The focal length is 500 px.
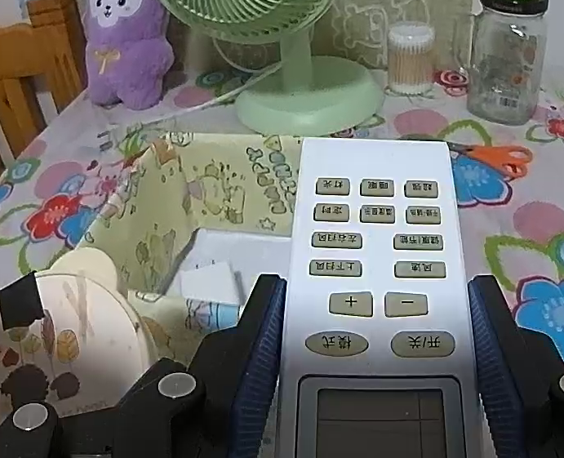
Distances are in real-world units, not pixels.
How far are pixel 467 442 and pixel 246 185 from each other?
0.298m

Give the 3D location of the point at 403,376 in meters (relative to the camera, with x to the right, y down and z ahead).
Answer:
(0.025, 0.033, 0.104)

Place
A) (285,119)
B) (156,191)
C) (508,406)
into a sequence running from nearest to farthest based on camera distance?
(508,406)
(156,191)
(285,119)

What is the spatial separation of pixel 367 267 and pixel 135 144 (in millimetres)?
493

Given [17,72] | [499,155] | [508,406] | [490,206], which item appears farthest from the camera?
[17,72]

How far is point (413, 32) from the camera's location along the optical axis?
0.532 metres

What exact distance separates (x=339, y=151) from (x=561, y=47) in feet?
1.911

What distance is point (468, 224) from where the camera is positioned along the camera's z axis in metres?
0.394

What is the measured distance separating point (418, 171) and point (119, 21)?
55.1 centimetres

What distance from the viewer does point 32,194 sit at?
511 millimetres

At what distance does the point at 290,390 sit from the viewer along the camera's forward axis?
4.16 inches

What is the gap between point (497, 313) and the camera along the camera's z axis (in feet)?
0.323

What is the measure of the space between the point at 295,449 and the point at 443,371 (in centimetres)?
3.6

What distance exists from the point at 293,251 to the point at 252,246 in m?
0.274

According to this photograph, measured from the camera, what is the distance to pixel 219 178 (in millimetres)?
376

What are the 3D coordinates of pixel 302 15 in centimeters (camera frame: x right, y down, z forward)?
(1.4, -19.1, 42.3)

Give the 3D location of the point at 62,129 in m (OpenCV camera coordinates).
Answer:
(-0.296, -0.121, 0.614)

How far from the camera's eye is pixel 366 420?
0.100 meters

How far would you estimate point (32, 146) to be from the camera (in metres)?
0.593

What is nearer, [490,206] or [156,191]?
[156,191]

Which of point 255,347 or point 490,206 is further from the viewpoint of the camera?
point 490,206

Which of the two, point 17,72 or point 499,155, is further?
point 17,72

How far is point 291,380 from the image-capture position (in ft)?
0.351
